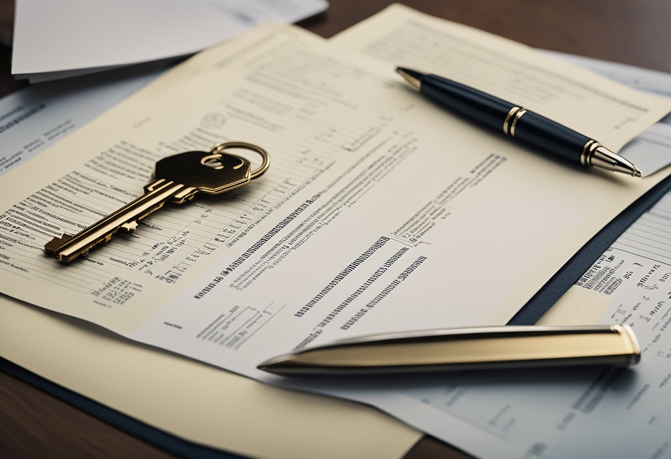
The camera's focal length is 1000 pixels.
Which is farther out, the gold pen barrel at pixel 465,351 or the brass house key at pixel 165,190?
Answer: the brass house key
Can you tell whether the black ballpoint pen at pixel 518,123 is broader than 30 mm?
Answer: no
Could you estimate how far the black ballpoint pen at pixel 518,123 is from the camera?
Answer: approx. 455 mm
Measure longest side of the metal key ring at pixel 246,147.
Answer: approx. 24 mm
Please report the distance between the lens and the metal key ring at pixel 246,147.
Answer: approx. 451 mm
